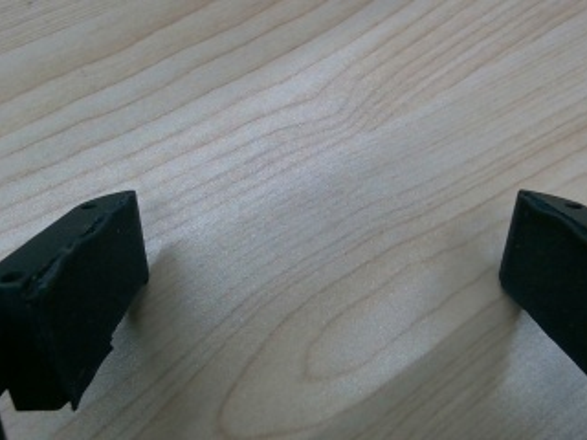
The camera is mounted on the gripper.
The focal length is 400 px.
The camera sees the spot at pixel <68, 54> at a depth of 12.6 cm.
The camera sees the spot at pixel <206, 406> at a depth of 8.7 cm.
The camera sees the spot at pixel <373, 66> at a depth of 12.5 cm.
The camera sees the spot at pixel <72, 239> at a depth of 6.7 cm.
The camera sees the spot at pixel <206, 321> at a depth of 9.4 cm.
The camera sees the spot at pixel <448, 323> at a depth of 9.4 cm.
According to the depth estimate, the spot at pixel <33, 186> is 10.8 cm from the camera.
